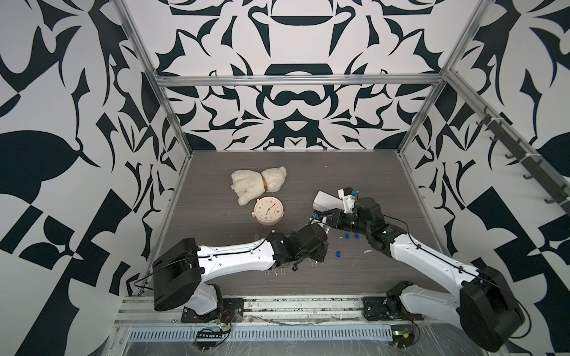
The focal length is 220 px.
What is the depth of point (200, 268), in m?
0.430
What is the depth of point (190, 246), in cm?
44.9
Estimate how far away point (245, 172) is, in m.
1.007
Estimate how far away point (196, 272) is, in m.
0.417
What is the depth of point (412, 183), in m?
1.158
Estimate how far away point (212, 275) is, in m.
0.447
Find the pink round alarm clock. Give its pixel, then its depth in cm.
(268, 210), 96.9 cm
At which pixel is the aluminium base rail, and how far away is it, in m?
(335, 312), 0.756 m
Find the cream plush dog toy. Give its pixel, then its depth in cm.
(247, 184), 96.4 cm
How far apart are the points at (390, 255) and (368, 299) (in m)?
0.272
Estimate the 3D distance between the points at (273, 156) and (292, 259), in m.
0.737
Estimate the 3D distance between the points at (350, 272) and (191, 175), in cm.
88.2
